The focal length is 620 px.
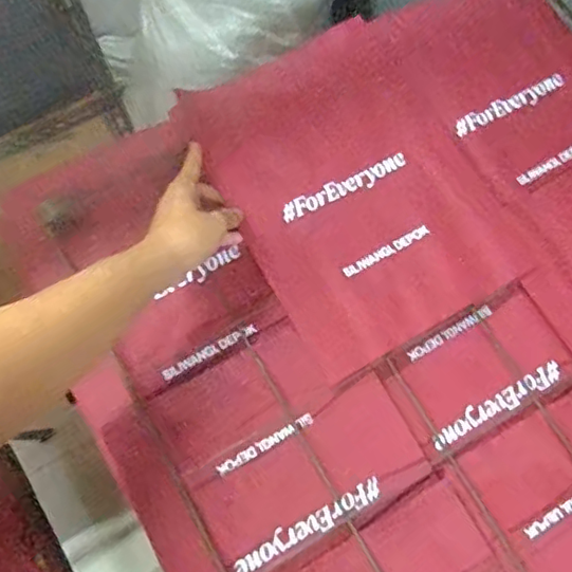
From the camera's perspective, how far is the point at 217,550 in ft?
1.804

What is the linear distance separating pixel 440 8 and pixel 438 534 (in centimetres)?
56.1

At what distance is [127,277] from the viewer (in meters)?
0.496

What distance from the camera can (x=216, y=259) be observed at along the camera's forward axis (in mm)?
636

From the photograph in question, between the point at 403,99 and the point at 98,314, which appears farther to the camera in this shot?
the point at 403,99

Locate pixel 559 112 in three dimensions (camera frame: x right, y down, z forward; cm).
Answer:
(30.3, -19.2, 66.9)

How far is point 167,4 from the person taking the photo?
3.921 ft

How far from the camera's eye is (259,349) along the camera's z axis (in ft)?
1.979

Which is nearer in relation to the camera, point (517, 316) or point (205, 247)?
point (205, 247)

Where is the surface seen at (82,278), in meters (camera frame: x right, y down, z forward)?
(-0.155, -0.006, 0.475)

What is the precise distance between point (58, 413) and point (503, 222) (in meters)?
1.129

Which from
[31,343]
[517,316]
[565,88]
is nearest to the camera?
[31,343]

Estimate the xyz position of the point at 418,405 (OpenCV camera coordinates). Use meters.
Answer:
(0.128, 0.115, 0.593)

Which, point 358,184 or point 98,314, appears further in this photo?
point 358,184

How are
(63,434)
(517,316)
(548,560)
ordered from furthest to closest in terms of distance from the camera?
(63,434) > (517,316) > (548,560)

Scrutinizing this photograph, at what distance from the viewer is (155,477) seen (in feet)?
1.847

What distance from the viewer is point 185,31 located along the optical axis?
1194mm

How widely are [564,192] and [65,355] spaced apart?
51.5cm

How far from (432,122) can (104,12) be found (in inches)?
47.29

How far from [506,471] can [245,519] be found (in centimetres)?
24.5

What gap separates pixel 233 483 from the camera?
0.566 metres

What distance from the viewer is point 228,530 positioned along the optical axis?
556 millimetres

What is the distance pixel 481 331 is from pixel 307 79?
32.0cm
